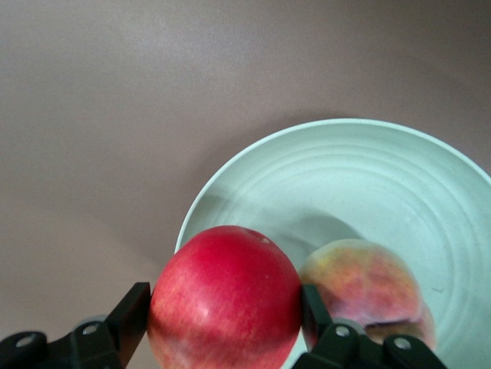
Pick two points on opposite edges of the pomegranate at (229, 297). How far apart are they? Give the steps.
Real size ≈ 6.9 cm
Edge pixels: (152, 297), (300, 297)
Apparent size = 300 - 152 = 148 px
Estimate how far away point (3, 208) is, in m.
0.242
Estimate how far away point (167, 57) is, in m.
0.206
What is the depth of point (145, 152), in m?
0.218
